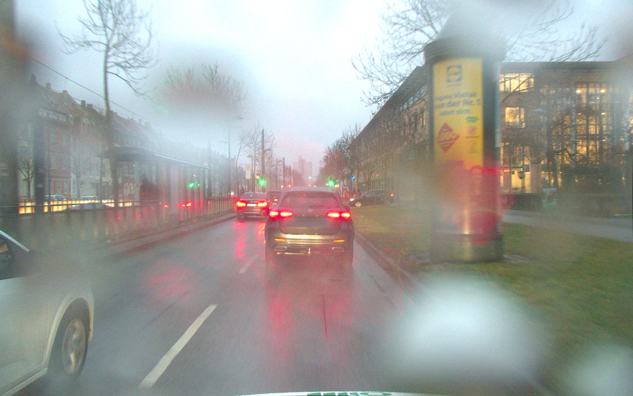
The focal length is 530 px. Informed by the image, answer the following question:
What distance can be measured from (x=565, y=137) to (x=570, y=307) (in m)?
37.1

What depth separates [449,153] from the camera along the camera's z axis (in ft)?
35.7

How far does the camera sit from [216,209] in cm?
2881

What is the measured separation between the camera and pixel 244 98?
30.5 meters

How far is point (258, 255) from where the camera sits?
10067mm

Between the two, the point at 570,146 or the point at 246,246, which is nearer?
the point at 246,246

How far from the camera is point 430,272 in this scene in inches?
361

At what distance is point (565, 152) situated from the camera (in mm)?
38364

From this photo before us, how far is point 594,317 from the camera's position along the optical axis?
18.2 feet

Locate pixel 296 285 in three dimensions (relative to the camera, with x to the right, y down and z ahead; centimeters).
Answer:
(-48, 165, 1016)

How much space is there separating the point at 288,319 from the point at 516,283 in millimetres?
4359

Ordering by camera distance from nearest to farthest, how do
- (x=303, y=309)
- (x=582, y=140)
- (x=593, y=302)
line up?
1. (x=593, y=302)
2. (x=303, y=309)
3. (x=582, y=140)

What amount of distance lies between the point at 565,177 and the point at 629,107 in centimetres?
1018

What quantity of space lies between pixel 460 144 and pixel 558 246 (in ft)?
11.3

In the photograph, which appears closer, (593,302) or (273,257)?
(593,302)

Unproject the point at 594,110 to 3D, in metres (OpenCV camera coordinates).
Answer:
(19.38, -5.69, 37.81)

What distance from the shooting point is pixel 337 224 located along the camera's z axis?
1033cm

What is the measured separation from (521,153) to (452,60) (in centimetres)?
3382

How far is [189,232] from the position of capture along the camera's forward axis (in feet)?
62.2

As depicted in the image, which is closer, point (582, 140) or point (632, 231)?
point (632, 231)

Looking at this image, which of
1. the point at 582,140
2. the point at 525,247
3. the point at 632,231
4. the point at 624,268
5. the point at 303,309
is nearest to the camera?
the point at 624,268

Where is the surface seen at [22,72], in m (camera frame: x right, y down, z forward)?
(-5.24, -2.03, 9.31)

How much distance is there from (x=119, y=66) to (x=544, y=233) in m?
13.1
